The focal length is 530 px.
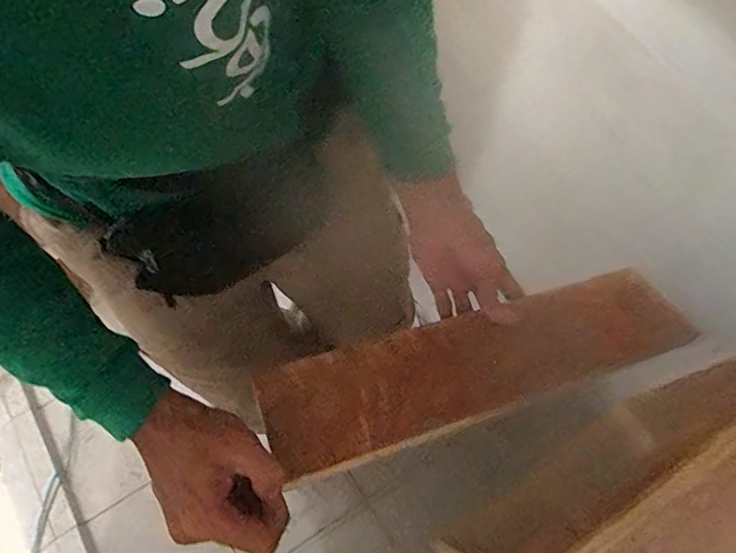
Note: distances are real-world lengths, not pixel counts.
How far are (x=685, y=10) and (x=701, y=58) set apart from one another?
2.22 inches

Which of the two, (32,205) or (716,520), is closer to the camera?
(716,520)

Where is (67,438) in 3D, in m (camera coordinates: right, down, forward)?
(-0.713, 0.384, 1.244)

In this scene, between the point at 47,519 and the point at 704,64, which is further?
the point at 47,519

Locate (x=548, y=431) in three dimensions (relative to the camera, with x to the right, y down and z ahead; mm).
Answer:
(368, 315, 1069)

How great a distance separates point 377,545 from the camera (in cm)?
116.5

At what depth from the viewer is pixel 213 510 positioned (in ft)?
1.24

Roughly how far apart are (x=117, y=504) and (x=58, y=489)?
14.0cm

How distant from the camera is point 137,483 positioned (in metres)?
1.22

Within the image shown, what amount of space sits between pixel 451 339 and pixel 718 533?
0.26m

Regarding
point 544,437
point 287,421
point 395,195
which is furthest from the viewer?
point 544,437

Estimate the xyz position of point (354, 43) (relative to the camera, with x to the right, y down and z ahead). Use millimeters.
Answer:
(-11, -190, 429)

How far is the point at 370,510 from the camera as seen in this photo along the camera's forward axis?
119.8 centimetres

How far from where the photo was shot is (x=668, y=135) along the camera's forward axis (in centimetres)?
69.4

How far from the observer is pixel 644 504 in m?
0.38

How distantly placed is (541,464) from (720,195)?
0.63 meters

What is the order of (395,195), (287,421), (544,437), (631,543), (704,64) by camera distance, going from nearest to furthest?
1. (631,543)
2. (287,421)
3. (395,195)
4. (704,64)
5. (544,437)

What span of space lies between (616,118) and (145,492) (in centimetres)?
122.7

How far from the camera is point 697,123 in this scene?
0.65 m

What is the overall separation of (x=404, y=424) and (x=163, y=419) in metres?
0.20

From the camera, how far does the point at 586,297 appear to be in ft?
1.96

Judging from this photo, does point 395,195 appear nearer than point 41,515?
Yes

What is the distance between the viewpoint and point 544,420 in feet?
3.56
